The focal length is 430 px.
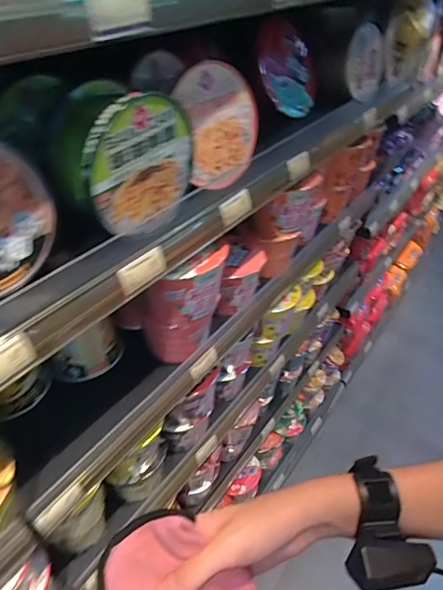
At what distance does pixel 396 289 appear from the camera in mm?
2035

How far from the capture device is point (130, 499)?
0.838 meters

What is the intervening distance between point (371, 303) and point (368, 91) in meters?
0.955

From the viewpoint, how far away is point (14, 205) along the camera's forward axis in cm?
41.6

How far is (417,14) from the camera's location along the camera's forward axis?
1.019 m

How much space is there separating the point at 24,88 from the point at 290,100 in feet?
1.832

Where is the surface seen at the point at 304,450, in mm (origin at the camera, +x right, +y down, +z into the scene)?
(309, 581, 1592)

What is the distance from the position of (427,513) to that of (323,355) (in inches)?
44.64

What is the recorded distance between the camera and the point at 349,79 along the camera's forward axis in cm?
90.2

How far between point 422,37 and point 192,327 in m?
0.960

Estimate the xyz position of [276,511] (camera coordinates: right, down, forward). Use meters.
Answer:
(0.046, 0.180, 0.356)

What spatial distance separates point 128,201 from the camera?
484 mm

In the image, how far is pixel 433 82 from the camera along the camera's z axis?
4.437ft

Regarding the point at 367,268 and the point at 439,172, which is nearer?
the point at 367,268

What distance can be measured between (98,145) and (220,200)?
0.224 meters

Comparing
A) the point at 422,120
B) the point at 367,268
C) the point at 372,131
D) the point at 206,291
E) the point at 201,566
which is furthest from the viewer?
the point at 367,268

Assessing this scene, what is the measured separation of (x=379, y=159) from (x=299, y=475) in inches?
45.26

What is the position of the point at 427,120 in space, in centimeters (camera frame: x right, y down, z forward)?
(66.7, -56.7, 138.6)

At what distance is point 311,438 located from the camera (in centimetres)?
159.4

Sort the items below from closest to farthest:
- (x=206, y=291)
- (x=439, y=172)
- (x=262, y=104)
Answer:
(x=206, y=291) → (x=262, y=104) → (x=439, y=172)

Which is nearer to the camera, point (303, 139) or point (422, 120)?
point (303, 139)

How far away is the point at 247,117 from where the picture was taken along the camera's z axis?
629 millimetres

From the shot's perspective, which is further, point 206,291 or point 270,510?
point 206,291
